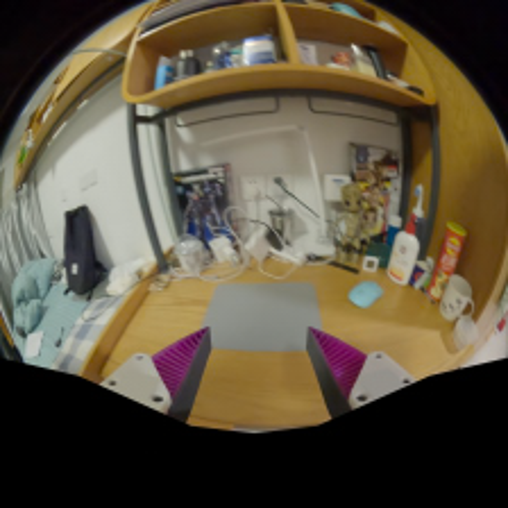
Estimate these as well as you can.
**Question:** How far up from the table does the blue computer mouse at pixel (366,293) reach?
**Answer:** Around 30 mm.

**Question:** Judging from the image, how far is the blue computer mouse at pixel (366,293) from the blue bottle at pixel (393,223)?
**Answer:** Around 313 mm.

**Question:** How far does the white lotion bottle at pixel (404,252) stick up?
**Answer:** Around 144 mm.

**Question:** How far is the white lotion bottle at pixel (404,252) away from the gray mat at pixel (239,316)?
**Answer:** Around 455 mm.

